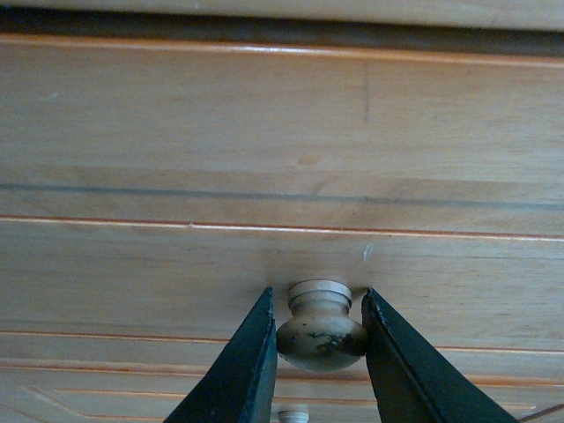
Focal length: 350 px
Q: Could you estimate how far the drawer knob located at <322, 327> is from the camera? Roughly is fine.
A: 0.09 meters
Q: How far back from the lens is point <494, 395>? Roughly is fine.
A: 0.18 meters
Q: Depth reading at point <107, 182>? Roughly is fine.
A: 0.07 meters
